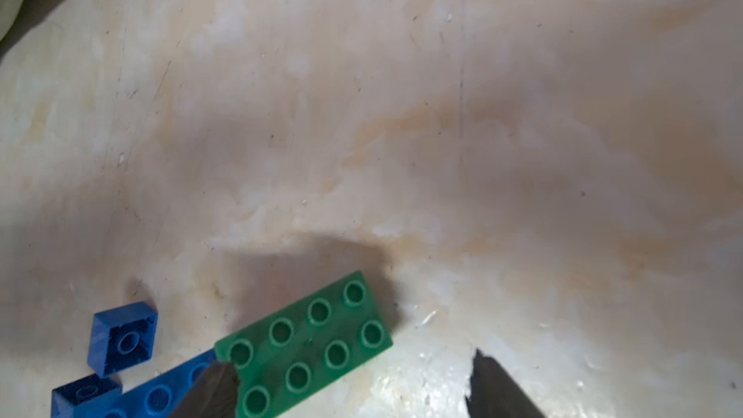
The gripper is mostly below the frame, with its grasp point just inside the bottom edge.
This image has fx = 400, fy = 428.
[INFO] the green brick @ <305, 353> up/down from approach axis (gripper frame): 0.043 m down
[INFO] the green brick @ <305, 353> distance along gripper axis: 0.046 m
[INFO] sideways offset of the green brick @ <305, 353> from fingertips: 0.017 m to the left
